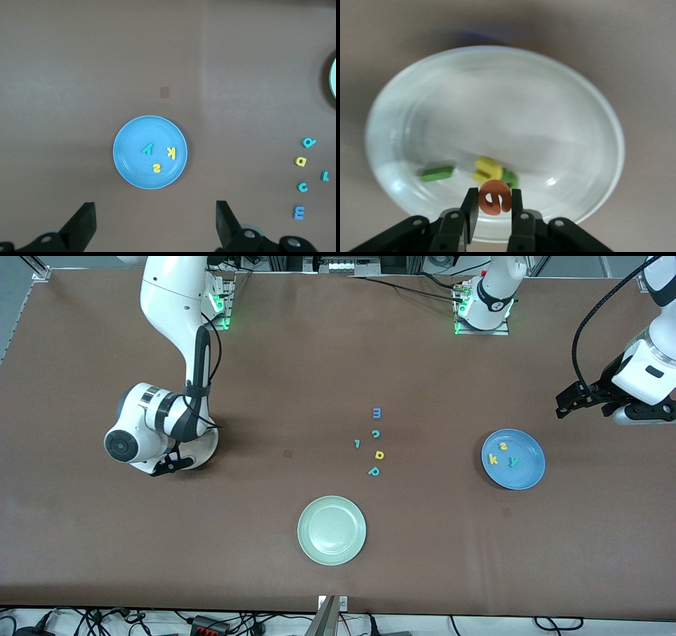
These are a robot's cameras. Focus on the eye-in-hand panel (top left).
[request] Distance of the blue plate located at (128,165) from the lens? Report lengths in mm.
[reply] 561 mm
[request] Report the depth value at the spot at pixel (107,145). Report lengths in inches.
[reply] 22.3 in
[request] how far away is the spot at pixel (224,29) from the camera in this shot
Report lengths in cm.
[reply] 54.4 cm
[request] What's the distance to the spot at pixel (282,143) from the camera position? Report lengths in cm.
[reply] 55.8 cm
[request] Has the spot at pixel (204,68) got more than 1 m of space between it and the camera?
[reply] no
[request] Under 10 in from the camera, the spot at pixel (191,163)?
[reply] no
